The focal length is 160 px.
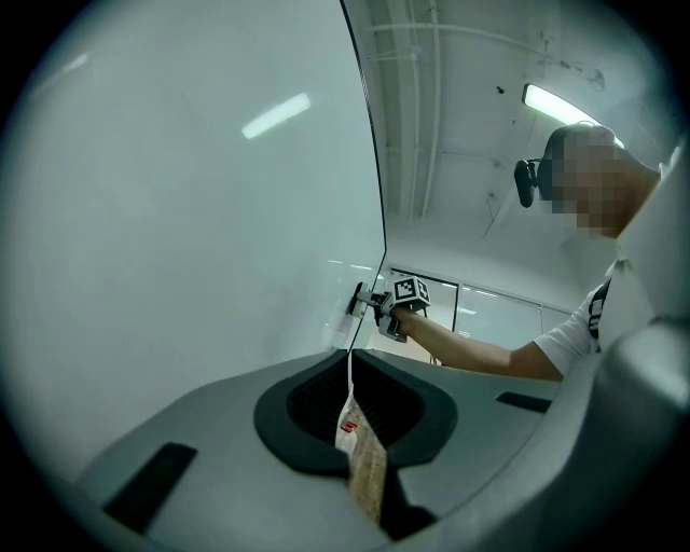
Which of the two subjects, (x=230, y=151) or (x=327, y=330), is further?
(x=327, y=330)

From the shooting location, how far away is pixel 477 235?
2.068m

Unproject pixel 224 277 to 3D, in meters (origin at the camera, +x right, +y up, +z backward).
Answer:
(-0.122, -0.006, -0.142)

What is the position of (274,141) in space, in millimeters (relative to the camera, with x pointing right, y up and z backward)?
(-83, 150, -150)

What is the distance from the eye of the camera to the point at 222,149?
0.105 m

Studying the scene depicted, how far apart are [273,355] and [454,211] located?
2933 mm

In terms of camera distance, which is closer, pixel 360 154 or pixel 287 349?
pixel 287 349

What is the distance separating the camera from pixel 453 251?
80.80 inches

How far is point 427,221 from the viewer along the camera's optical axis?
2.378m

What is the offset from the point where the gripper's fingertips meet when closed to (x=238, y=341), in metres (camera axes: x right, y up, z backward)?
(-0.138, -0.031, -0.057)

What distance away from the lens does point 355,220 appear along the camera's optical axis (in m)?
0.404

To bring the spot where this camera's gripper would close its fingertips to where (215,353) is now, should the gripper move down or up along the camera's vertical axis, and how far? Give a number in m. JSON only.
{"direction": "down", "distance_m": 0.036}

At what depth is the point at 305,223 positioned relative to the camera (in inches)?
9.41

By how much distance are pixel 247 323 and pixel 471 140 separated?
2.537 metres

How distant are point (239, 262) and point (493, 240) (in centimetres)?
300.0

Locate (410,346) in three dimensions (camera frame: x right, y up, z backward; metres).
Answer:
(0.916, -1.081, -2.120)

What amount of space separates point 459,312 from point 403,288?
1763mm

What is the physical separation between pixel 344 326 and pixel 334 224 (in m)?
0.320

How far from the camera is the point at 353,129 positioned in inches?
11.47

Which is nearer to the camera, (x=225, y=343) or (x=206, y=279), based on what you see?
(x=206, y=279)

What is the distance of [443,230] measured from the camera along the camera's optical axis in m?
2.245

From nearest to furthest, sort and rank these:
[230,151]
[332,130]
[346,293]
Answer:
[230,151], [332,130], [346,293]

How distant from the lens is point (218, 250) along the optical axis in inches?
5.14

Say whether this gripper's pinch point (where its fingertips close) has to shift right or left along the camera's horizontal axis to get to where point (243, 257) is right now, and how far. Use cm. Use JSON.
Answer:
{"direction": "left", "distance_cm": 11.8}

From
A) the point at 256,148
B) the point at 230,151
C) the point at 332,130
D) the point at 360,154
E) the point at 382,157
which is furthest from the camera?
the point at 382,157

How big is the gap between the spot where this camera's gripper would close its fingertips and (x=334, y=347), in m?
0.395

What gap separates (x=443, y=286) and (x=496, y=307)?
74.5 cm
